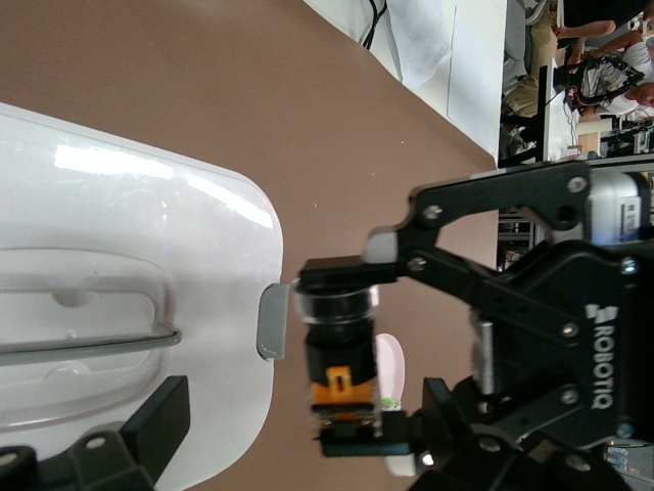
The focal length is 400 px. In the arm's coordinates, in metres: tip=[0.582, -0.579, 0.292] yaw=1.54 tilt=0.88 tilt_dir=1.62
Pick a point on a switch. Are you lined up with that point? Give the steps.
Switch: pixel (336, 353)
Spot straight below the gripper: (305, 399)
Error right in the picture: about 0.003 m
Error up in the picture: about 0.022 m
Picture right, in the arm's axes = (cos(yaw), sin(yaw)) = (cos(1.54), sin(1.54)) = (0.031, 1.000)
Picture up, in the arm's axes = (-sin(yaw), cos(yaw)) = (-1.000, 0.031)
Move = error right * picture right + error up * picture up = 0.003 * (0.031, 1.000) + 0.022 * (-1.000, 0.031) = (-0.022, 0.004) m
Target = tip + move = (0.582, -0.579) + (-0.022, 0.004) = (0.560, -0.575) m
Distance to move = sqrt((-0.022)^2 + 0.004^2) = 0.022 m
Lined up (within 0.02 m)? 0.022 >= 0.02, so no
